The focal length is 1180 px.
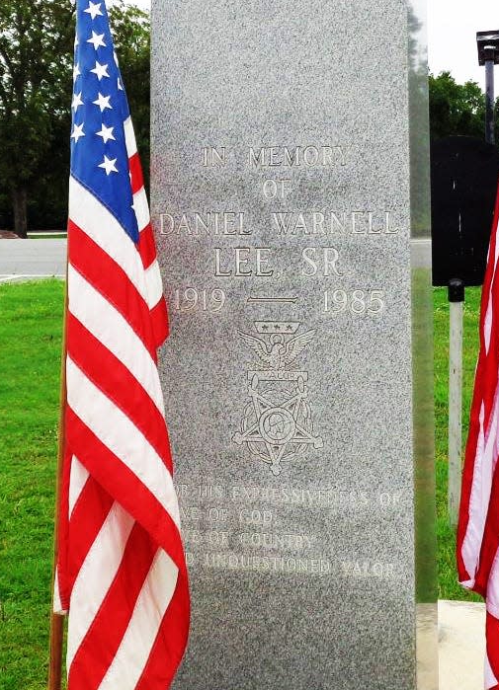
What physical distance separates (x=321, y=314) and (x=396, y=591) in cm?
83

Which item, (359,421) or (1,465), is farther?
(1,465)

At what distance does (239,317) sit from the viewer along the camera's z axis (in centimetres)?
344

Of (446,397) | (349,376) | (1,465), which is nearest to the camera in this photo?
(349,376)

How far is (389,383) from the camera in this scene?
10.9 ft

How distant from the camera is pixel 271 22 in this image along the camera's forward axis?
3.35m

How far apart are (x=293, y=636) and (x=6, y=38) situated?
42770 mm

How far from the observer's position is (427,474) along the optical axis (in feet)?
11.6

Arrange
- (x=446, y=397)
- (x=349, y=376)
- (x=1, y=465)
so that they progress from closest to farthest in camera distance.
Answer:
(x=349, y=376) < (x=1, y=465) < (x=446, y=397)

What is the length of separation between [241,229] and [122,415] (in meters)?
0.64

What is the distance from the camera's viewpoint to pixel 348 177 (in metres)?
3.30

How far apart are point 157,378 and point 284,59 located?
38.1 inches

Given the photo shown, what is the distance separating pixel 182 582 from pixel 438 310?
11.7 meters

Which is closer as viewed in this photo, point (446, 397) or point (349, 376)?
point (349, 376)

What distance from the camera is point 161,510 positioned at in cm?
329

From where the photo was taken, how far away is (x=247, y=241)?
135 inches

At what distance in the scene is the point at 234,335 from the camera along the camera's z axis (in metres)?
3.46

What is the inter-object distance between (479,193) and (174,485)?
318 centimetres

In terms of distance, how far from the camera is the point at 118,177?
11.2 feet

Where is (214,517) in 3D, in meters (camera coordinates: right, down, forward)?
(-0.10, 0.51, 3.53)

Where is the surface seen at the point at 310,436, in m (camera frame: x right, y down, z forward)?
(0.18, 0.26, 3.40)

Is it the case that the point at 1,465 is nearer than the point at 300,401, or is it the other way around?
the point at 300,401

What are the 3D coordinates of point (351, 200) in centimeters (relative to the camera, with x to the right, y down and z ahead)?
(28, -40, 330)
